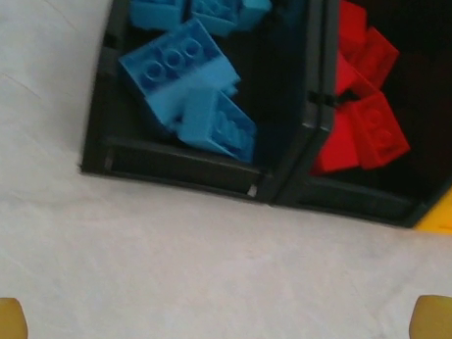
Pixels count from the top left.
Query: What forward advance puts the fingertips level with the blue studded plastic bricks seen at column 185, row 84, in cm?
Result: 17.4 cm
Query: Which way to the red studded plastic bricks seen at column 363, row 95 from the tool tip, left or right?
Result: right
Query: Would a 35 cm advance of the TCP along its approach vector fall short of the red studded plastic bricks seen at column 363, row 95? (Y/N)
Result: N
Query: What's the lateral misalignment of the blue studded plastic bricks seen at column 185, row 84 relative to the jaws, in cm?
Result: left by 1.8 cm
